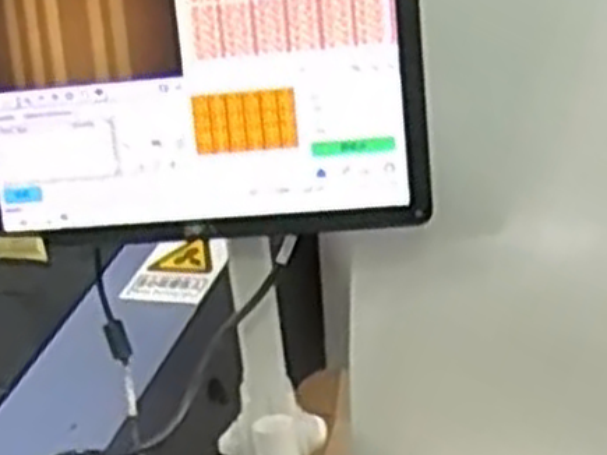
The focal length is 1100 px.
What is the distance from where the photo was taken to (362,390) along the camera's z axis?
1.014 meters

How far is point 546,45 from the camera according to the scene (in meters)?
0.939

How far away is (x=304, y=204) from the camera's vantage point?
0.878 m

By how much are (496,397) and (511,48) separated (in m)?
0.304

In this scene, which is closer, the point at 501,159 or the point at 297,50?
the point at 297,50

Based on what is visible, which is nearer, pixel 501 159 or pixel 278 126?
pixel 278 126

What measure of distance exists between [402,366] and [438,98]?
24.3 cm

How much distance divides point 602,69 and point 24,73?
0.470m

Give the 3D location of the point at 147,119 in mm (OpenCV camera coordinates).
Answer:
(-125, -86, 885)

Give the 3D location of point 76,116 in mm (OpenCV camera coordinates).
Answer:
(-182, -88, 884)

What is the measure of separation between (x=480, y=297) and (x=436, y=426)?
4.92 inches

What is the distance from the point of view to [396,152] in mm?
857

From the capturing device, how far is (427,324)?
3.268 ft

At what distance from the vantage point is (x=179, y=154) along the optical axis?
888mm

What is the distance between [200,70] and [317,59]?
0.093 metres

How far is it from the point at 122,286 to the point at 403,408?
2.762 ft

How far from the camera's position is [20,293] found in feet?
6.316

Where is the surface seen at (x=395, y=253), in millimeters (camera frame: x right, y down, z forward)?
(82, 23, 992)

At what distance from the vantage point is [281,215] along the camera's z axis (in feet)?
2.911

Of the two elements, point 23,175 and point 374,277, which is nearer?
point 23,175

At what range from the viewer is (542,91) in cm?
94.5
